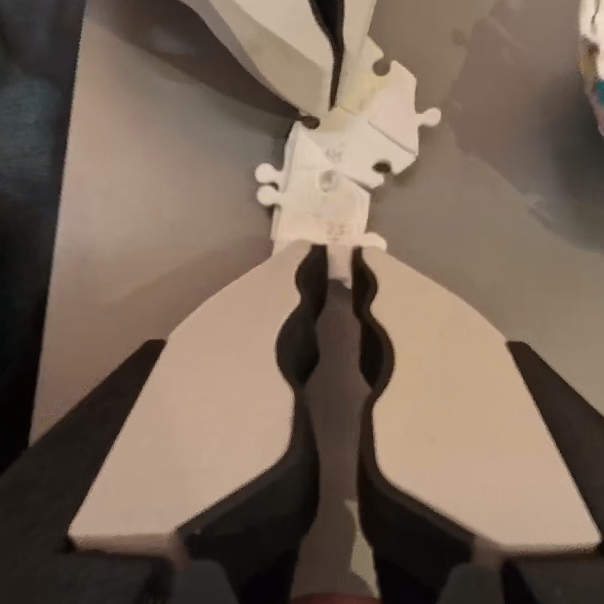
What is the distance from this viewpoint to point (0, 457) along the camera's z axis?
0.953 ft

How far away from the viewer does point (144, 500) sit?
69 mm

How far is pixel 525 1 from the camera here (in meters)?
0.17

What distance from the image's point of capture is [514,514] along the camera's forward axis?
6.5 cm

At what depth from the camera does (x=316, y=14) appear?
124 millimetres

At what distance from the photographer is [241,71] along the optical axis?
15.9cm

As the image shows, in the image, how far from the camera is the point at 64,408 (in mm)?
142

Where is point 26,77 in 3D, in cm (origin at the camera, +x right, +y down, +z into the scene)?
(-12.4, -10.4, 25.2)

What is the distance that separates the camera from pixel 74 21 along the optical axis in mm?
258

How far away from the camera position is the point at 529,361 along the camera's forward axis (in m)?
0.09
